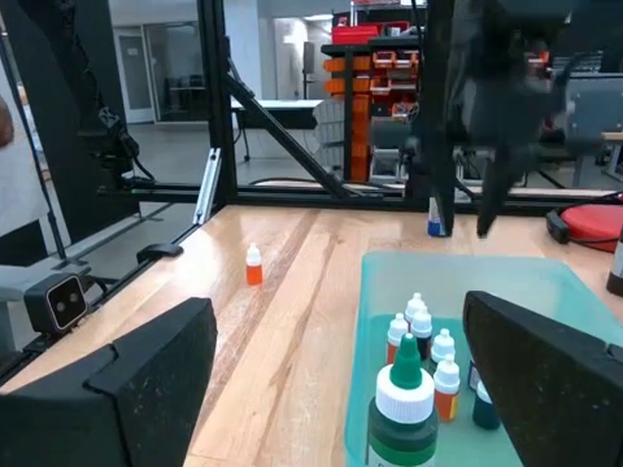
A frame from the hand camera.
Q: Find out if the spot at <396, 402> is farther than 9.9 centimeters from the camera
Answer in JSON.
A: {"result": true}
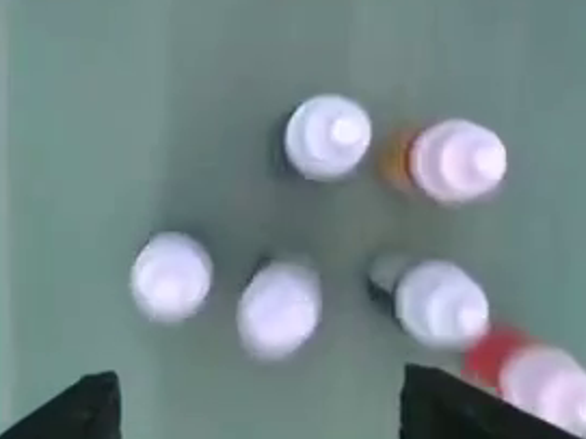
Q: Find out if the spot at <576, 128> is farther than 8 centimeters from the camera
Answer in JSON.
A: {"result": true}
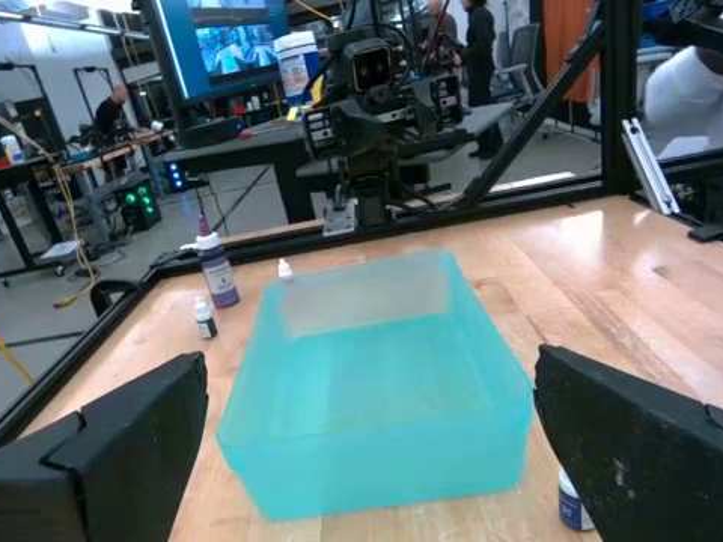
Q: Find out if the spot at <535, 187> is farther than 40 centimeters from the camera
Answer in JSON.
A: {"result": true}
